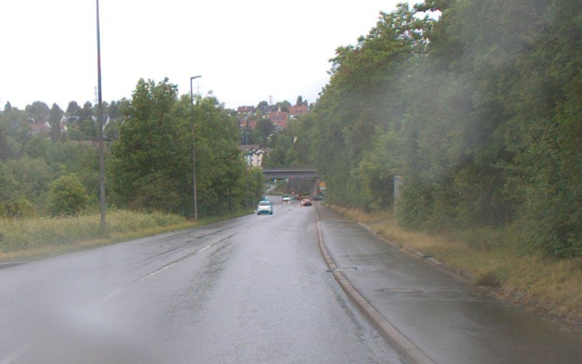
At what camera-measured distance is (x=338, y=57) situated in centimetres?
7289

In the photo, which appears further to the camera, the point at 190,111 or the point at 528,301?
the point at 190,111

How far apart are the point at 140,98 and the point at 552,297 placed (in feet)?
183

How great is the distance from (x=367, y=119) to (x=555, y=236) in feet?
149

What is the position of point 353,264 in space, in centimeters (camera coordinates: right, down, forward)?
(137, 173, 2116)

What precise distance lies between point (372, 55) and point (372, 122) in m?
3.89

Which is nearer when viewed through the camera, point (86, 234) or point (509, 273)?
point (509, 273)

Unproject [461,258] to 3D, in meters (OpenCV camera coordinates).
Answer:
(3.51, 1.52, 20.16)

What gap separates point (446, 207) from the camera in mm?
26586

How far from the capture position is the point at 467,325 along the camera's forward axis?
1106 cm

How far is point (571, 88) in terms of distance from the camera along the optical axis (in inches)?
537

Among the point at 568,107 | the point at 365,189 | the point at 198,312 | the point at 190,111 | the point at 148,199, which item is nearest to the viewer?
the point at 198,312

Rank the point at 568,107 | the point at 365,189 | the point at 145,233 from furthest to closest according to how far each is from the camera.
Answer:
the point at 365,189 > the point at 145,233 > the point at 568,107

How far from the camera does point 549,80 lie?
14.8 meters

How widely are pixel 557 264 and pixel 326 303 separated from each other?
345 cm

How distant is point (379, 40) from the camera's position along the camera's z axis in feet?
233

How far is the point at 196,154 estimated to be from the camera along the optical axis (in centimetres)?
6765

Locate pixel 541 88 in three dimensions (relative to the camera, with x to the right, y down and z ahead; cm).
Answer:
(384, -137, 1519)

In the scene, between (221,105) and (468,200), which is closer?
(468,200)

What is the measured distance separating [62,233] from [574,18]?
872 inches

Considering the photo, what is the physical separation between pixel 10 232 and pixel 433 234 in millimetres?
12570

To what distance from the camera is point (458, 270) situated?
19.1 m

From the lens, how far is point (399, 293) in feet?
47.7
